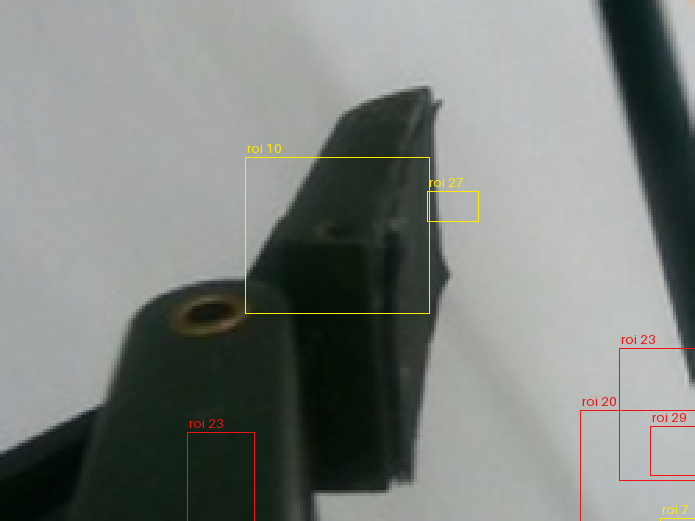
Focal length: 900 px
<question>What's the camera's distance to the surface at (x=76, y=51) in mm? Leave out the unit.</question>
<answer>219</answer>
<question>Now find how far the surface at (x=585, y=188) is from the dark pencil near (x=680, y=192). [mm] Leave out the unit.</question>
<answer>204</answer>
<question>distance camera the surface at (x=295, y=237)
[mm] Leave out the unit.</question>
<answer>80</answer>
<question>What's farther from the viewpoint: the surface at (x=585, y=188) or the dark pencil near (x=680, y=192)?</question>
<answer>surface at (x=585, y=188)</answer>
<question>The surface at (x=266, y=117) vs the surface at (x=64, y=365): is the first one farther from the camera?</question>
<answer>Yes.</answer>
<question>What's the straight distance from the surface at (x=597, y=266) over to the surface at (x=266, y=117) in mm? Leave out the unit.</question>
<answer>108</answer>
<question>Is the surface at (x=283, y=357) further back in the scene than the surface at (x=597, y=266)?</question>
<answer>No.</answer>
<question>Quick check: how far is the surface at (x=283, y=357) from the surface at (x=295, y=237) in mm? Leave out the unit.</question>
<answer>13</answer>
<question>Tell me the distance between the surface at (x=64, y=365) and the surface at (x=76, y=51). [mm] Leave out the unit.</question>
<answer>79</answer>
